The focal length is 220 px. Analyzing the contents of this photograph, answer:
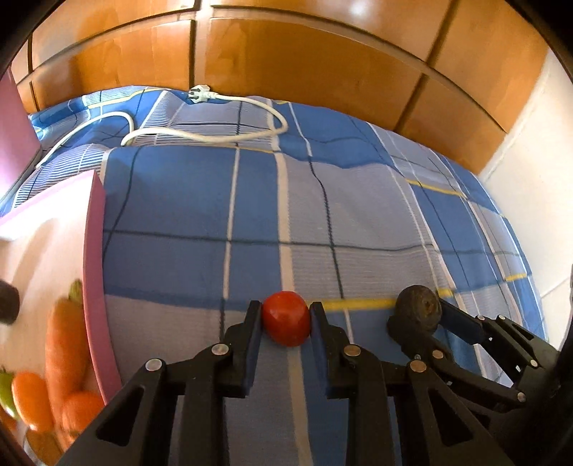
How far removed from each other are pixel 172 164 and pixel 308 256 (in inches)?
5.48

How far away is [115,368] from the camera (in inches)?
3.19

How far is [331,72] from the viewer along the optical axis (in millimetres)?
259

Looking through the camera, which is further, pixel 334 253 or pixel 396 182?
pixel 396 182

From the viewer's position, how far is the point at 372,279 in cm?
15.5

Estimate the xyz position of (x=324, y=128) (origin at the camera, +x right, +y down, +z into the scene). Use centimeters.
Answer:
(5.3, -16.1, 25.8)

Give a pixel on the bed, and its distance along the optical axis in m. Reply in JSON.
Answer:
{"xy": [357, 215], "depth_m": 0.187}

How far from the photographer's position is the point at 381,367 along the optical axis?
6.5 centimetres

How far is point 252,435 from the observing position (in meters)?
0.08

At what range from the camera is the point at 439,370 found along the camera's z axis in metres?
0.07

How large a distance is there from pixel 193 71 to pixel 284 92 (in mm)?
151

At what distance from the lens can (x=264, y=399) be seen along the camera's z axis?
0.321ft

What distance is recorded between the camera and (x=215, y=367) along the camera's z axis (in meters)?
0.07

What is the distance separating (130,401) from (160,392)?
0.01 m

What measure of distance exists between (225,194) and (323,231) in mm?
82

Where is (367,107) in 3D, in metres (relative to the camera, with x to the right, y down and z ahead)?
(0.149, -0.255, 0.315)

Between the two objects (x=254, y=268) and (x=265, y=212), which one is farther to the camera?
(x=265, y=212)

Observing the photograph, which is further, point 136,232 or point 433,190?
point 433,190
